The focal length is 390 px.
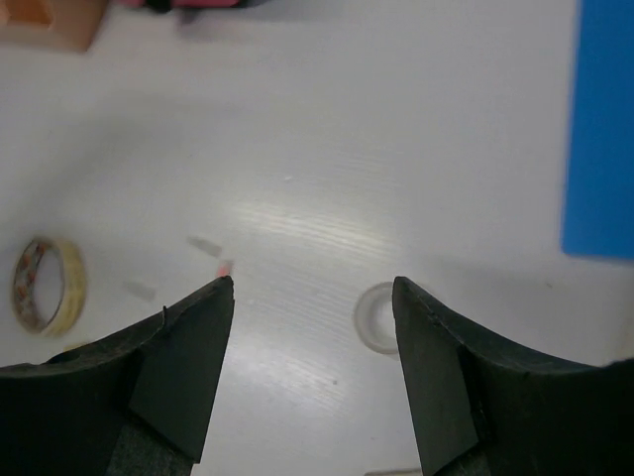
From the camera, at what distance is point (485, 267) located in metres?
0.27

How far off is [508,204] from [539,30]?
0.14m

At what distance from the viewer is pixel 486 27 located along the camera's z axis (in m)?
0.31

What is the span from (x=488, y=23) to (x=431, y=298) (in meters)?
0.29

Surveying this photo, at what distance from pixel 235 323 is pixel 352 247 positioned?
11.7 centimetres

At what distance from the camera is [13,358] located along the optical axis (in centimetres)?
39.7

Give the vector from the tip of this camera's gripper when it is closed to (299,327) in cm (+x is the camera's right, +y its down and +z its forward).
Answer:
(-1.5, 5.4, 15.7)

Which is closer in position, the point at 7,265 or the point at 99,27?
the point at 7,265

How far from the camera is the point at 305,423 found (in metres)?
0.29

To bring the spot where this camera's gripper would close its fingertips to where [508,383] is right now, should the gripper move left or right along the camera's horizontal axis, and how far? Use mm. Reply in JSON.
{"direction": "right", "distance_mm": 31}

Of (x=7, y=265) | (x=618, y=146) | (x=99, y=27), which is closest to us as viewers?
(x=618, y=146)

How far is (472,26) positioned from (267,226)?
23.6 centimetres

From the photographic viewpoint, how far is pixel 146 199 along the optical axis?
0.39 metres

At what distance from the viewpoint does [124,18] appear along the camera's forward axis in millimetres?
462

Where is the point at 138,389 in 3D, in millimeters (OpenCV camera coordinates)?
(-37, 30, 76)

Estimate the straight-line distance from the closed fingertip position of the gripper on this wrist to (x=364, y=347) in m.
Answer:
0.15

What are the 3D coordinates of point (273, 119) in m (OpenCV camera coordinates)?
(-0.047, -0.107, 0.358)

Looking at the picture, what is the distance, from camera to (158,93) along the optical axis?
1.362ft

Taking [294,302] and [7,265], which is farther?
[7,265]

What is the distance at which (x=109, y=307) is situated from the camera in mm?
371

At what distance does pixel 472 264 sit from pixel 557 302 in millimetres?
58

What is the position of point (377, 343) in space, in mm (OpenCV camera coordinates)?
(39, 78, 283)

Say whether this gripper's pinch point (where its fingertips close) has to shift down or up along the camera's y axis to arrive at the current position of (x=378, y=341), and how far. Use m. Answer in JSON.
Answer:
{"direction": "down", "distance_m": 0.058}

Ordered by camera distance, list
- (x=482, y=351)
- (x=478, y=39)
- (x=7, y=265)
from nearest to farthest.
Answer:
(x=482, y=351), (x=478, y=39), (x=7, y=265)

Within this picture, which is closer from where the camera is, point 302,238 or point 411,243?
point 411,243

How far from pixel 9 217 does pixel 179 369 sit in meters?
0.49

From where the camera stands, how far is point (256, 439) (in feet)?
0.98
